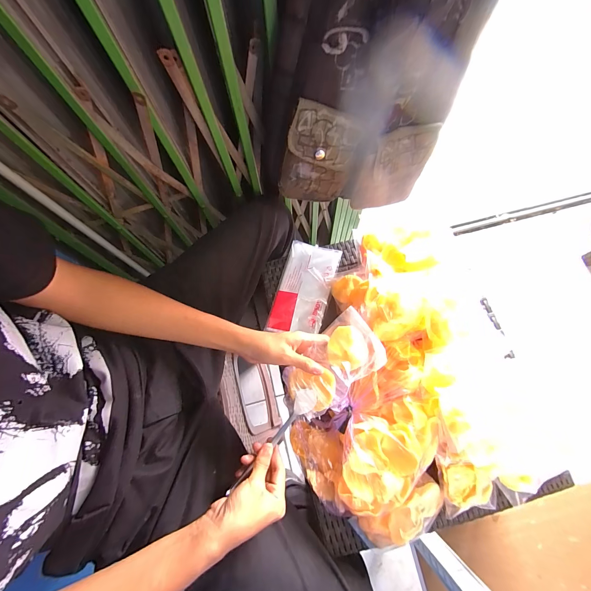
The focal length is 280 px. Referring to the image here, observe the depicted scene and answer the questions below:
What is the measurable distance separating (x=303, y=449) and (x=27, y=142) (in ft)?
2.085

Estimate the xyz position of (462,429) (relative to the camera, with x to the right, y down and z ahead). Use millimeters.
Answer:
(217, 175, 366)

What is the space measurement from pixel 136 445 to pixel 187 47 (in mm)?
494

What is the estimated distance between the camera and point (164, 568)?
0.951ft

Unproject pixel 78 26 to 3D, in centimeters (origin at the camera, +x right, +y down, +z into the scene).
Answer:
(-29.7, -37.0, 38.5)

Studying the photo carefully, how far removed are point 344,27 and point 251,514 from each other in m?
0.567

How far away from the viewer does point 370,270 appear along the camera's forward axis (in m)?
0.487

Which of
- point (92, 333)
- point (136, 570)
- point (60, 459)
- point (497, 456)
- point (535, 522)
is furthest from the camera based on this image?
point (535, 522)

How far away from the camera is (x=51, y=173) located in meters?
0.467

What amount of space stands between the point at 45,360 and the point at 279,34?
465 millimetres

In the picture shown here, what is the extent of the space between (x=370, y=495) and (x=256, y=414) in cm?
58.2

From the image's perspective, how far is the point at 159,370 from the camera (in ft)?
1.302

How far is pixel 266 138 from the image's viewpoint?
503mm

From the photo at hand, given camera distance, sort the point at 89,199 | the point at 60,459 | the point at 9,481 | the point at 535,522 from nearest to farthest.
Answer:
the point at 9,481, the point at 60,459, the point at 89,199, the point at 535,522

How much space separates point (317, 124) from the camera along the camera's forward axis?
39.8cm

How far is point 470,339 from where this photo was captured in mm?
526

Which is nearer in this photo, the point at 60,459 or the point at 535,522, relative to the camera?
the point at 60,459

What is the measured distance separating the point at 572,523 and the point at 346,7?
1.072 metres

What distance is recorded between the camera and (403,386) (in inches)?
17.18

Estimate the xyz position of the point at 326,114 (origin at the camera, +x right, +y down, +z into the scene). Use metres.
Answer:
(0.043, -0.252, 0.391)

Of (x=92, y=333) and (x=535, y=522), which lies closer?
(x=92, y=333)

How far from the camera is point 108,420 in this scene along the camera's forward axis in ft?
1.033

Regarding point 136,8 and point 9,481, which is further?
point 136,8
